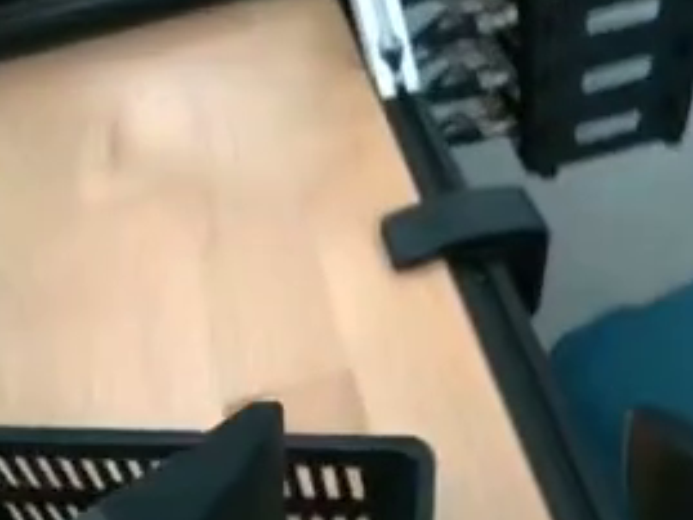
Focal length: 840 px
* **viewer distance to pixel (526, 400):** 27.4 centimeters
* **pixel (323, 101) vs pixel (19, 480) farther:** pixel (323, 101)
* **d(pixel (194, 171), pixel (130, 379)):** 10.9 centimeters
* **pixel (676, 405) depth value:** 51.2 centimeters
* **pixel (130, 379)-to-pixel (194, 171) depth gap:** 7.0 centimeters
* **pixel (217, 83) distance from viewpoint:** 41.2 centimeters
